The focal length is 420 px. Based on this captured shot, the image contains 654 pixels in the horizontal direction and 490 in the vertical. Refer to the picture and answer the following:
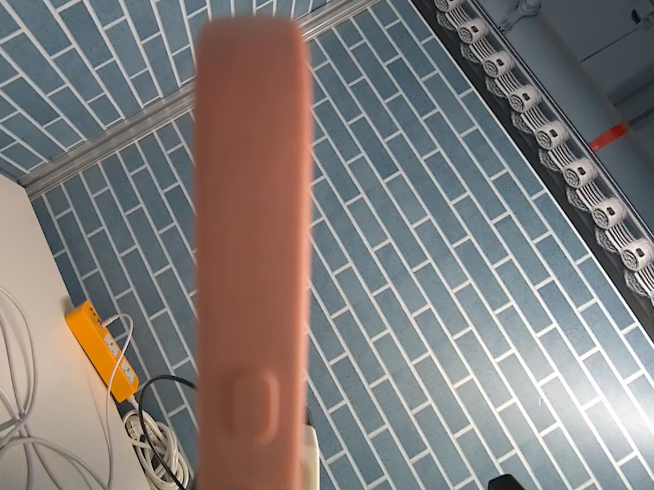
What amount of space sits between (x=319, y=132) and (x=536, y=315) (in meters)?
0.47

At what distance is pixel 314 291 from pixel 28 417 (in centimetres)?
46.4

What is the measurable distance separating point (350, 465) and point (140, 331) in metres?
0.41

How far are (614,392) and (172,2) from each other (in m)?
0.89

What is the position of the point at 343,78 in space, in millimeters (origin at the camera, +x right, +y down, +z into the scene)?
(24, -295, 813)

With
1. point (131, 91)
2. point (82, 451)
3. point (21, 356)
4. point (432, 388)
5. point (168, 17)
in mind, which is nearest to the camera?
point (21, 356)

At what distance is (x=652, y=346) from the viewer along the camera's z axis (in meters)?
0.83

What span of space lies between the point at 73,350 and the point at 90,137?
0.35 meters

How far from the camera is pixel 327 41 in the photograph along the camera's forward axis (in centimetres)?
81.9

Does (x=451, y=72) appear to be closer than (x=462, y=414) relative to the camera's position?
No

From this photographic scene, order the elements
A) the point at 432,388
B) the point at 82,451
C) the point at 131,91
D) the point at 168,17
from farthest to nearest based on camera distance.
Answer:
the point at 432,388 > the point at 131,91 > the point at 168,17 > the point at 82,451

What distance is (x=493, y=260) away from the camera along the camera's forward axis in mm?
808

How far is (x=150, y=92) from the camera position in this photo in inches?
26.97

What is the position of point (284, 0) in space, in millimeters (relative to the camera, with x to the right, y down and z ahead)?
(-78, -394, 711)

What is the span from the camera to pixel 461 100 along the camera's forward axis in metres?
0.84

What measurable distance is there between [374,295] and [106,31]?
57.1cm

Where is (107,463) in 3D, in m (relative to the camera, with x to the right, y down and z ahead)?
(-0.285, 0.267, 0.513)

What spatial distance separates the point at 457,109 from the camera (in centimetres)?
83.9

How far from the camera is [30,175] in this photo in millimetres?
661

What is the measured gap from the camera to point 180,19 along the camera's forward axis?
1.928 feet

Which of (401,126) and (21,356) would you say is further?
(401,126)

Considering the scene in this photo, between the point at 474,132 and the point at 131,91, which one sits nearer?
the point at 131,91

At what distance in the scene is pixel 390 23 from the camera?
0.84 meters
